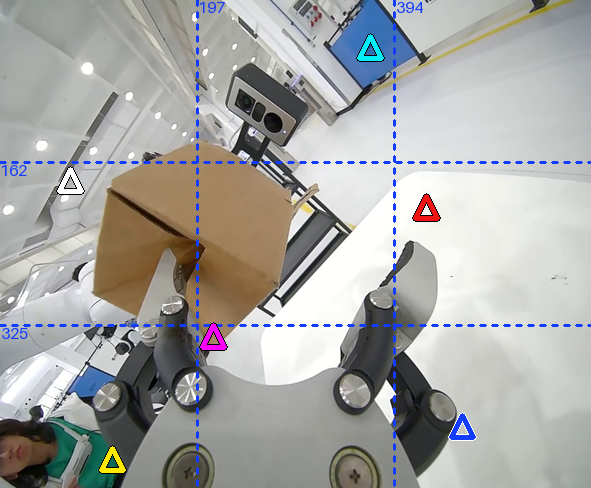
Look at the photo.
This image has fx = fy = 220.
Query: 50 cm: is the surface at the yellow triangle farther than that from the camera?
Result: yes
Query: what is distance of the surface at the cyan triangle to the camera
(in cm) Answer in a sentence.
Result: The depth is 292.2 cm.
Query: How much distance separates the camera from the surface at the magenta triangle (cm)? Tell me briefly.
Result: Somewhere near 12.5 cm.
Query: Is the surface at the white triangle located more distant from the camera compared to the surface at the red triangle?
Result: yes
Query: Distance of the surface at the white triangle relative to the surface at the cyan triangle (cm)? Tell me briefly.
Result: Roughly 556.4 cm in a straight line.
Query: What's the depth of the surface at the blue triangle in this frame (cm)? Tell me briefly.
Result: Roughly 21.4 cm.
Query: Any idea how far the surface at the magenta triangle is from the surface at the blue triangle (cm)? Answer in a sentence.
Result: The distance is about 28.2 cm.
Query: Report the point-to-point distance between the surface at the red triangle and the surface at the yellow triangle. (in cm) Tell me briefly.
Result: Just about 150.7 cm.
